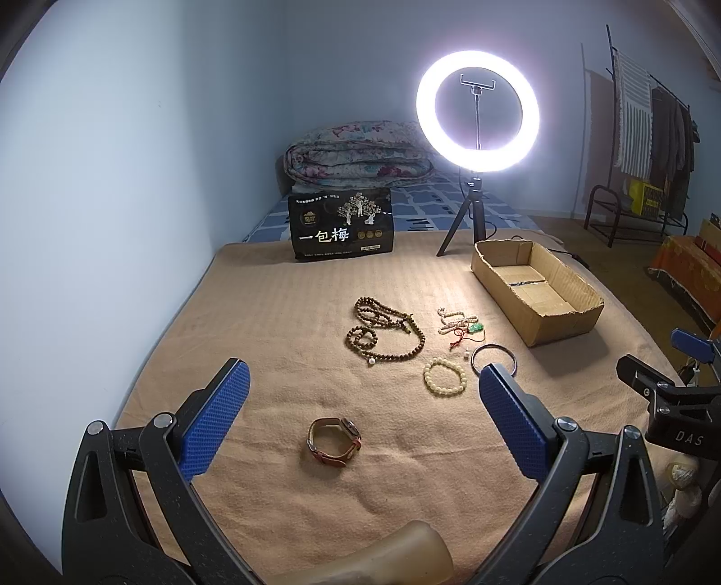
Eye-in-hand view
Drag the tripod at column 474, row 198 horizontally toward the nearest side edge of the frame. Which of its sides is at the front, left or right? right
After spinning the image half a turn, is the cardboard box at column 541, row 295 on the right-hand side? no
